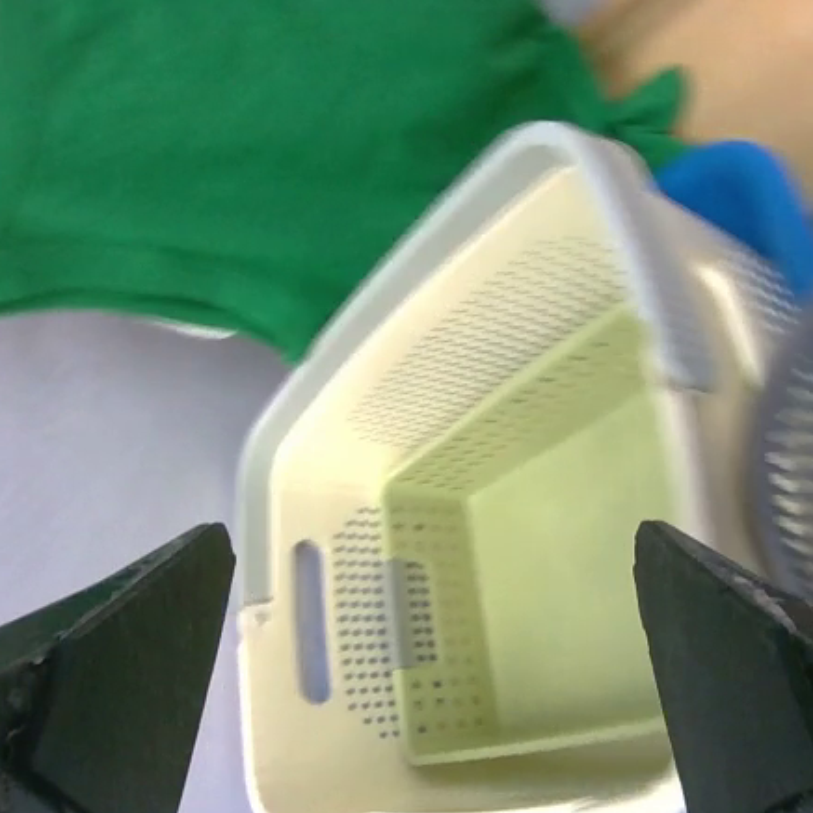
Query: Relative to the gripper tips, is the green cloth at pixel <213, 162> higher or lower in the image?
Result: The green cloth at pixel <213, 162> is higher in the image.
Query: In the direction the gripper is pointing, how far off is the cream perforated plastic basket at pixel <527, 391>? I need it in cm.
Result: 24 centimetres or so.
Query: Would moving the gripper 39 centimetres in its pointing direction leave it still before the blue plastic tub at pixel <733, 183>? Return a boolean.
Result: false
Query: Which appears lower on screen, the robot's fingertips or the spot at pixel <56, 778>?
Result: The spot at pixel <56, 778> is lower in the image.
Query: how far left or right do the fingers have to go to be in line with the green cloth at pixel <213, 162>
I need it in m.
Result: It comes to 0.11 metres to the left.
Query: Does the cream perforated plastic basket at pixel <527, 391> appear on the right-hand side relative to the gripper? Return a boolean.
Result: true
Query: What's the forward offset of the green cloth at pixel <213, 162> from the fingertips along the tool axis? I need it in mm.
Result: About 271 millimetres.
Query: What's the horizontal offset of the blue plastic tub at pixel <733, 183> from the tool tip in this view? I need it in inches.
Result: Approximately 5 inches to the right.
